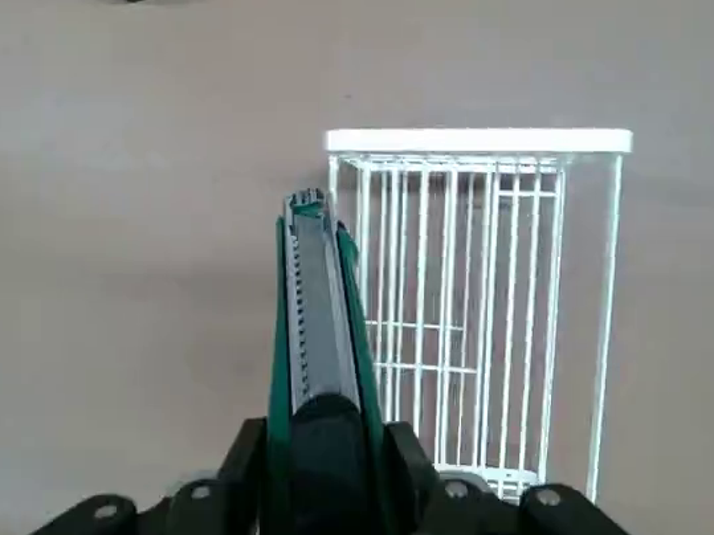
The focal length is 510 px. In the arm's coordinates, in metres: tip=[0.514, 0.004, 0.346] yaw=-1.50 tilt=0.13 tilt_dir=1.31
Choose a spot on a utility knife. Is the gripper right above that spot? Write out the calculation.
Utility knife: at (314, 303)
Going straight down, the gripper lands at: (333, 438)
Offset right in the image: about -0.005 m
Offset up in the image: about 0.041 m
Image right, in the arm's axes = (cos(yaw), sin(yaw)) = (cos(-1.50), sin(-1.50)) = (0.071, -0.997)
Image up, in the arm's axes = (-sin(yaw), cos(yaw)) = (0.997, 0.071)
Move = offset right * image right + offset up * image up = -0.005 * (0.071, -0.997) + 0.041 * (0.997, 0.071) = (0.041, 0.008) m
Goal = tip + move = (0.514, 0.004) + (0.041, 0.008) = (0.555, 0.012) m
Length of the move = sqrt(0.041^2 + 0.008^2) = 0.042 m
Lined up (within 0.02 m)? 0.042 >= 0.02, so no
